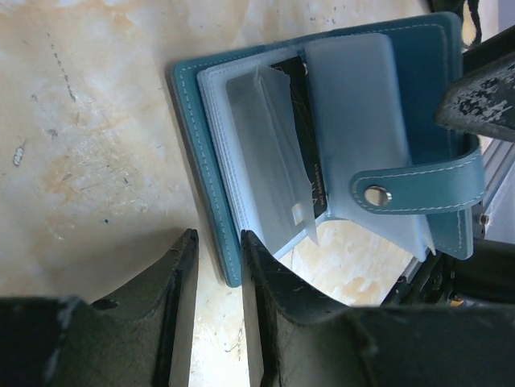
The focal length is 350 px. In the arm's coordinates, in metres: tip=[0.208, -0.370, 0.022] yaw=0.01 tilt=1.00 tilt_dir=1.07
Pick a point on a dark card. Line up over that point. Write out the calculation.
Dark card: at (291, 66)
Where the gripper would land: (202, 235)
Offset right in the image ≈ 0.041 m
Offset up in the image ≈ 0.080 m
Image right, in the arm's axes = (cos(yaw), sin(yaw)) = (cos(0.01), sin(0.01)) = (1.000, 0.010)
Image up, in the arm's axes = (-sin(yaw), cos(yaw)) = (-0.010, 1.000)
Move = offset right * image right + offset up * image up = 0.041 * (1.000, 0.010) + 0.080 * (-0.010, 1.000) = (0.040, 0.080) m
Target = tip + move = (0.208, -0.370) + (0.040, 0.080) = (0.248, -0.290) m
Length of the move = sqrt(0.040^2 + 0.080^2) = 0.089 m
Lined up already (within 0.02 m)? 0.089 >= 0.02, so no
